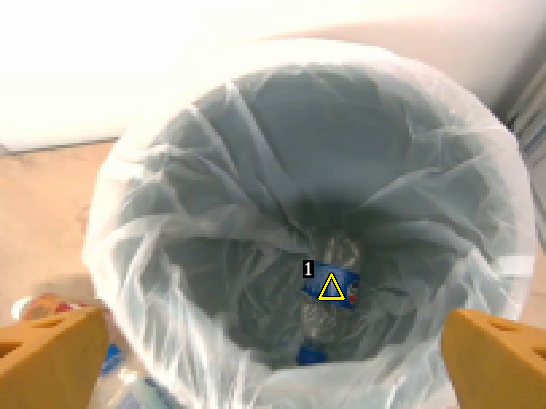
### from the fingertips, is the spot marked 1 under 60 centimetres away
yep

